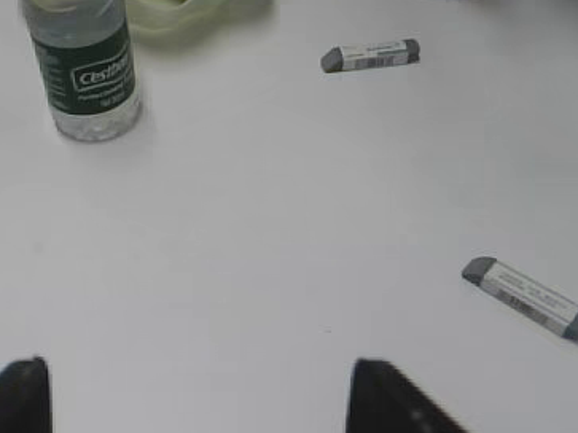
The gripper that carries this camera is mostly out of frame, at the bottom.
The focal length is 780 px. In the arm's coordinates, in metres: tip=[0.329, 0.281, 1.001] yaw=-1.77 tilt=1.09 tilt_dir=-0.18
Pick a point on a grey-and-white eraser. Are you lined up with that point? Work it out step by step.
Grey-and-white eraser: pixel (494, 277)
Spot straight below the gripper: below the image
Error right in the image ≈ 0.152 m
Error up in the image ≈ 0.189 m
Image right, in the arm's axes = (cos(yaw), sin(yaw)) = (cos(-1.77), sin(-1.77)) = (-0.198, -0.980)
Image up, in the arm's axes = (-sin(yaw), cos(yaw)) = (0.980, -0.198)
Move = error right × image right + error up × image up = 0.152 × (-0.198, -0.980) + 0.189 × (0.980, -0.198) = (0.155, -0.186) m
Target = tip + move = (0.329, 0.281) + (0.155, -0.186) = (0.484, 0.095) m
Length of the move = √(0.155² + (-0.186)²) = 0.242 m
Lined up (within 0.02 m)? 0.242 ≥ 0.02, so no
